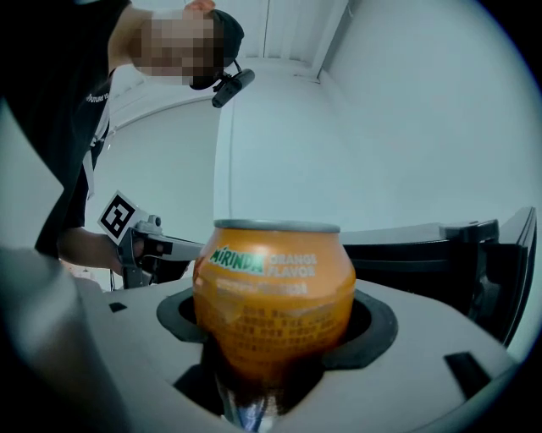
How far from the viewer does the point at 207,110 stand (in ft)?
3.37

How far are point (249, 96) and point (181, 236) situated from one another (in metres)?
1.30

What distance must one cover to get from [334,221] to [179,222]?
1.14m

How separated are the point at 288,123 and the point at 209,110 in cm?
86.2

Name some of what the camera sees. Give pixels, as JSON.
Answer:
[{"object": "fridge", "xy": [441, 254]}, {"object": "orange Mirinda drink can", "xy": [273, 295]}]

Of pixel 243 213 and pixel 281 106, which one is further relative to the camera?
pixel 281 106

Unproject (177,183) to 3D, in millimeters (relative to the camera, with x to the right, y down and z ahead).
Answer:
(-784, -258, 916)

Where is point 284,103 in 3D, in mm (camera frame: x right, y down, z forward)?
(109, -953, 902)

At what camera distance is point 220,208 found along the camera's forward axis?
0.73 metres

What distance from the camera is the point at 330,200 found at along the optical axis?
0.81m

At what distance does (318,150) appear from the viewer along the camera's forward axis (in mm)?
853

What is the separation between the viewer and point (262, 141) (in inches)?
32.37

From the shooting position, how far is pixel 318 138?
0.87 meters

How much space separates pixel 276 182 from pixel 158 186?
1.01 m

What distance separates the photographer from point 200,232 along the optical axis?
0.90 meters

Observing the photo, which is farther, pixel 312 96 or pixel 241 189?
pixel 312 96

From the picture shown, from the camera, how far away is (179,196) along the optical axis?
90.9 centimetres
